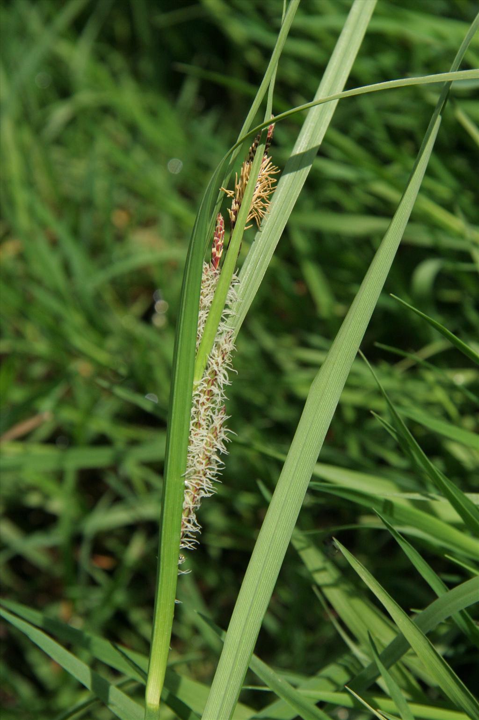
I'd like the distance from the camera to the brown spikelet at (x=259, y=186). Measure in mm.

144 millimeters

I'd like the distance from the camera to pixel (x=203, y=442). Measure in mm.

141 millimeters

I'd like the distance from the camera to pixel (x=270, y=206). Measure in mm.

148 millimeters

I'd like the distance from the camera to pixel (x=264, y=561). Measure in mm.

134 millimeters

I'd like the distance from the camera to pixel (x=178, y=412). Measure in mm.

134 millimeters

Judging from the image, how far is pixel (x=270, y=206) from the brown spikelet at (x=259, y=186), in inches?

0.2 inches

